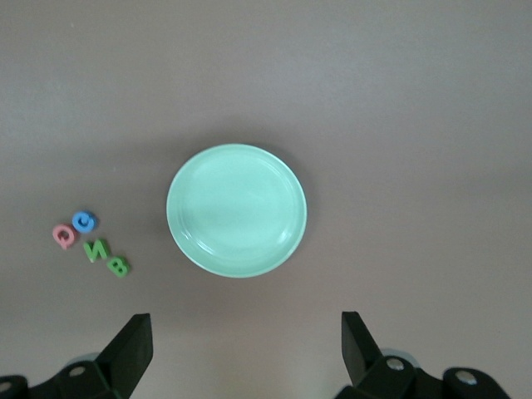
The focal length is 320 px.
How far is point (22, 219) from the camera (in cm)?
48.7
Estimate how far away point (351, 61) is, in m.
0.424
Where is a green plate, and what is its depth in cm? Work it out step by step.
Position in the image: (237, 205)
Edges: (167, 210), (306, 210)
Size in the image = 306 − 167 = 139 px
True size ≈ 19.6 cm
Distance = focal length × true size ÷ size in the image = 320 × 19.6 ÷ 139 = 45.1 cm
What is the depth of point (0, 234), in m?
0.494
